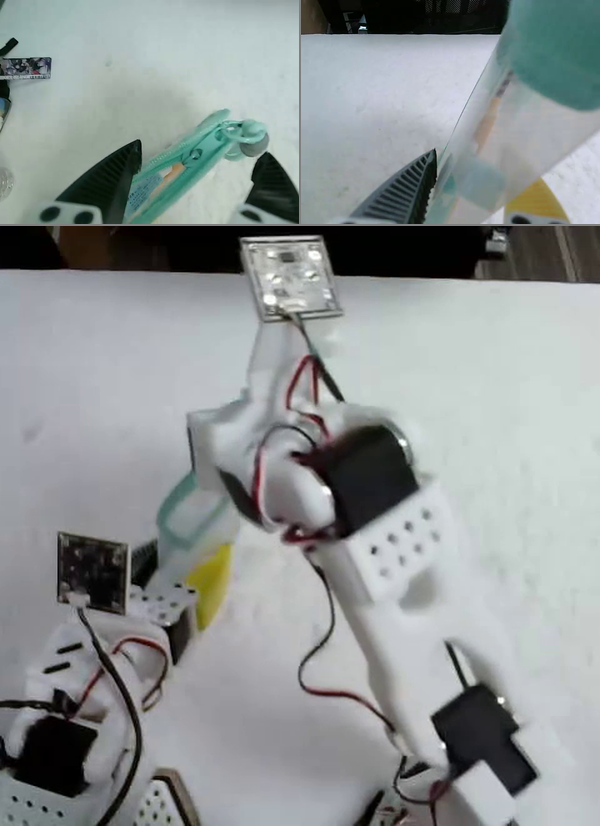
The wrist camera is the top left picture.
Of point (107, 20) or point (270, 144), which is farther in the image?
point (107, 20)

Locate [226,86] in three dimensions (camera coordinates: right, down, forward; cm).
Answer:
(11.5, -4.0, 33.4)

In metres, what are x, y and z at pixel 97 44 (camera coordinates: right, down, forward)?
(-0.113, -0.136, 0.423)

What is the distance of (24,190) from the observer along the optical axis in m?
0.377

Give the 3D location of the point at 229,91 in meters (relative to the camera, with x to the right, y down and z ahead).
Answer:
(0.118, -0.033, 0.330)

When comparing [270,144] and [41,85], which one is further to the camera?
[41,85]

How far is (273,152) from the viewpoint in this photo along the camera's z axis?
29.3 cm

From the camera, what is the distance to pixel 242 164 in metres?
0.298

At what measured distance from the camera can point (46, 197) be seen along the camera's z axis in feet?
1.182

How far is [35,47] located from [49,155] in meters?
0.249

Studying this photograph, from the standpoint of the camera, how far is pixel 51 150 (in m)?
0.382

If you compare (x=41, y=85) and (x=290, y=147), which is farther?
(x=41, y=85)

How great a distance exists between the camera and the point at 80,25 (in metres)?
0.448

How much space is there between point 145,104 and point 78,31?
0.228m

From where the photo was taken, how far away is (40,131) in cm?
40.0

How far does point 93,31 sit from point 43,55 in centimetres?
12.3

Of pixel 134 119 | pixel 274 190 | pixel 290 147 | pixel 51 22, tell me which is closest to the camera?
pixel 274 190

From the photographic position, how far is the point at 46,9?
0.492 m

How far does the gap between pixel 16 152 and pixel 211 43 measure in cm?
41.0

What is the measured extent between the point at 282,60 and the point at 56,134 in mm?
398

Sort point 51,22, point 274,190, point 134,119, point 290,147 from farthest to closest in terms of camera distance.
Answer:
point 51,22 > point 134,119 > point 290,147 > point 274,190

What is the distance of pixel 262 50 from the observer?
333 mm
